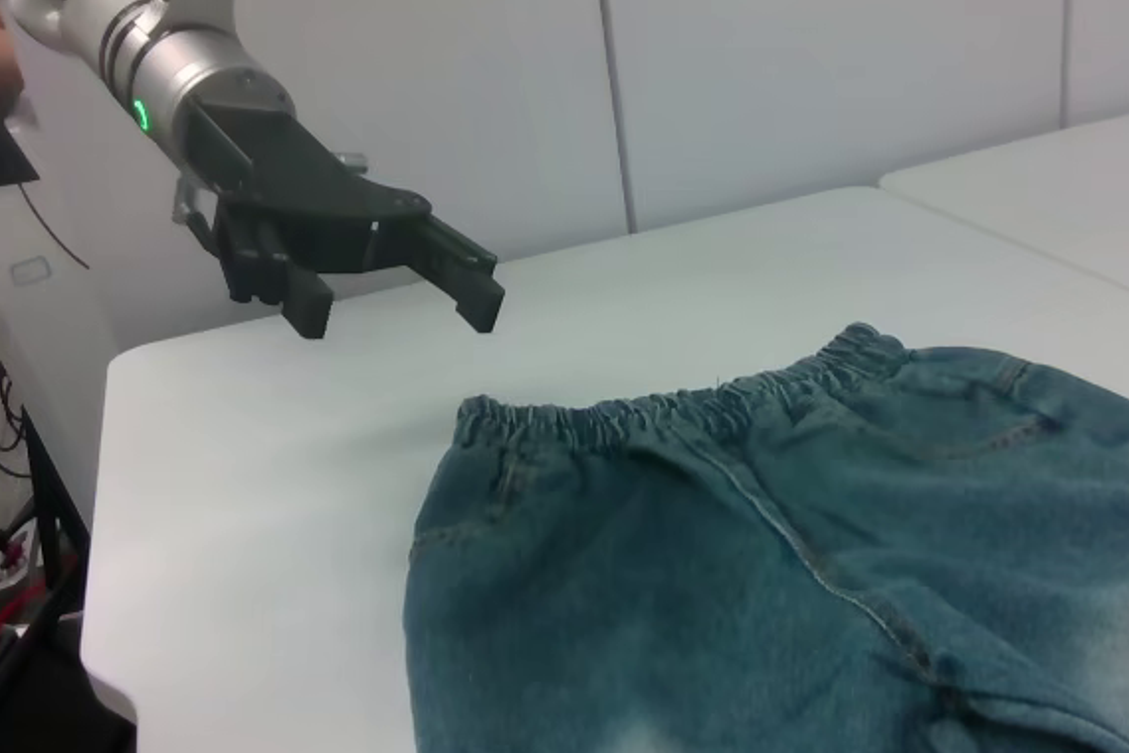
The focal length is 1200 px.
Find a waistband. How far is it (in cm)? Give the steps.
Pixel: (858, 353)
Opposite edges: (458, 444), (908, 357)
Size in pixels = √((908 - 458)² + (444 - 357)²) = 458 px
Physical size ≈ 24.0 cm
Depth = focal length · physical size / size in pixels = 1200 · 24.0 / 458 = 62.9 cm
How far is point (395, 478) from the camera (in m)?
0.63
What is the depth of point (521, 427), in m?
0.60
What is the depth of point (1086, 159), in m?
0.94
